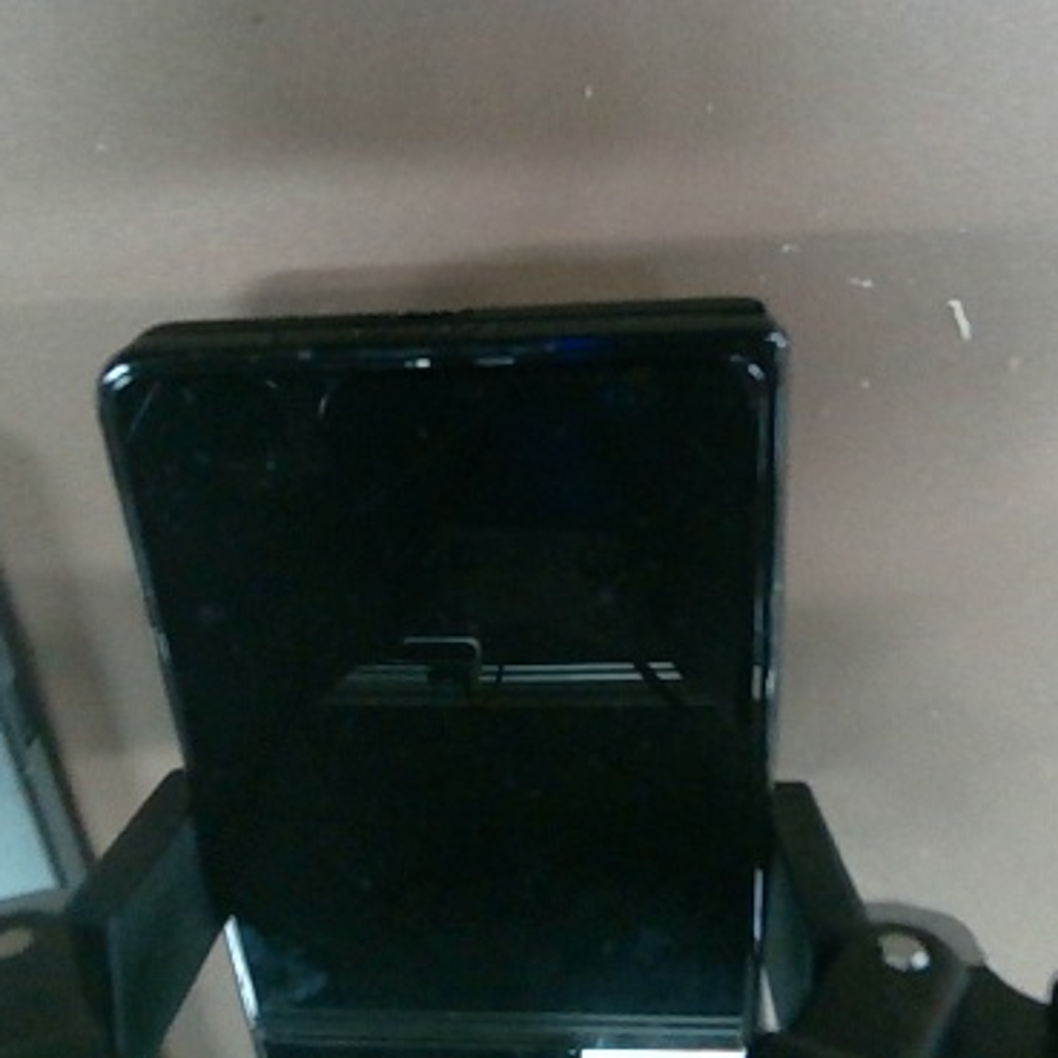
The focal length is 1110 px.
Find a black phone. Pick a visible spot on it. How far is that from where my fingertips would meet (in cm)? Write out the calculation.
Where the fingertips would meet: pixel (499, 821), depth ~ 16.4 cm
Black phone: pixel (460, 554), depth ~ 12.1 cm
Ahead = object depth - fingertip depth = 12.1 - 16.4 = -4.3 cm
Right of the fingertips ~ -0.1 cm
Down from the fingertips ~ -4.5 cm
Total distance = sqrt(ahead**2 + right**2 + down**2) = sqrt((-4.3)**2 + (-0.1)**2 + (-4.5)**2) = 6.2 cm
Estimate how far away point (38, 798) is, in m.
0.175
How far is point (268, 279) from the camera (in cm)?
14.6
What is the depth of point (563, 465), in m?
0.116
